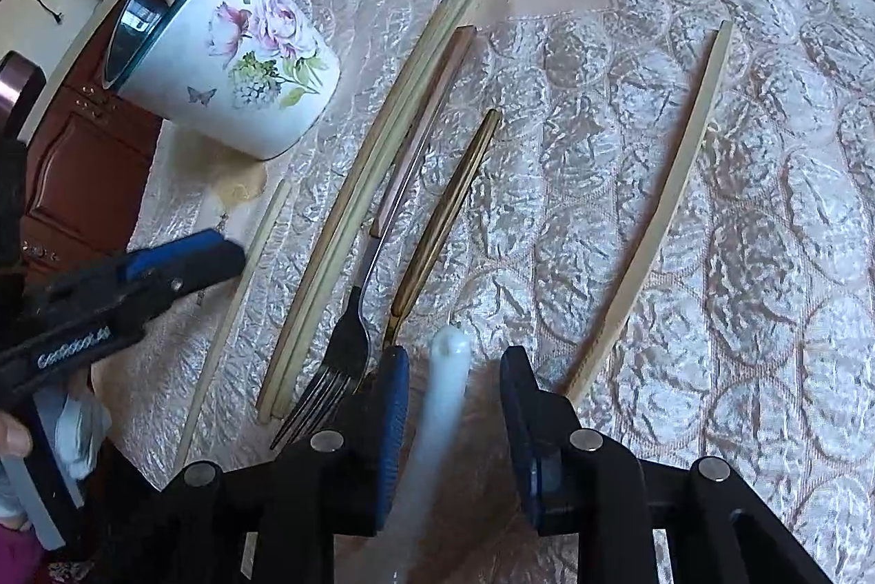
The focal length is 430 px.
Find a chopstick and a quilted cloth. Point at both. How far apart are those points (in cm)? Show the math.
Chopstick: at (452, 200), depth ~ 15.8 cm
Quilted cloth: at (808, 334), depth ~ 7.9 cm
Offset in the image plane ~ 10.1 cm
Depth offset = 15.8 - 7.9 = 7.9 cm
Distance = sqrt(offset in the image plane**2 + depth offset**2) = sqrt(10.1**2 + 7.9**2) = 12.8 cm
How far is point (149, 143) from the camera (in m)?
1.03
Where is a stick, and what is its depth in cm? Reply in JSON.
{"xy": [276, 203], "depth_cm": 22.5}
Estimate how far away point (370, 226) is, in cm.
17.8
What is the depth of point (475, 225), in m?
0.15
